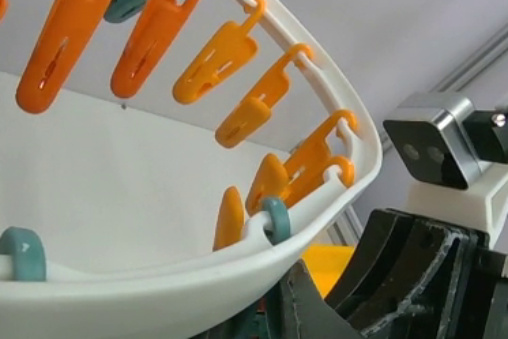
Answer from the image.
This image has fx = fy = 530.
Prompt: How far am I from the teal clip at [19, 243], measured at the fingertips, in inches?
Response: The fingertips are 3.1 inches from the teal clip at [19, 243].

